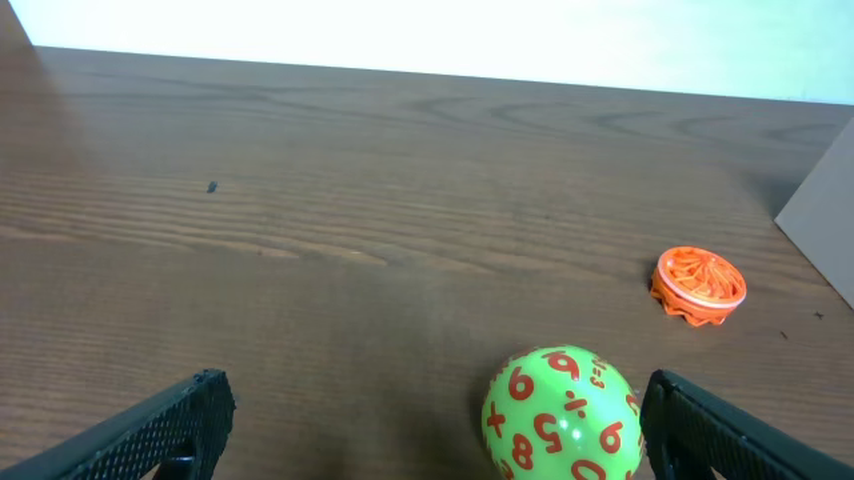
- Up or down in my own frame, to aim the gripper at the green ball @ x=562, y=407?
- Down
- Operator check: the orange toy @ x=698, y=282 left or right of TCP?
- Right
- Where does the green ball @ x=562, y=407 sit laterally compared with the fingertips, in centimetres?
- Right: 4.9cm
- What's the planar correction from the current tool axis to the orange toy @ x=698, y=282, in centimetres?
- Right: 16.6cm, then down: 6.8cm
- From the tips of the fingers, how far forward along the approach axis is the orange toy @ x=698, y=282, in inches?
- 6.2in
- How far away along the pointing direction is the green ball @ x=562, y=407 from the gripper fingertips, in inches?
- 1.7in
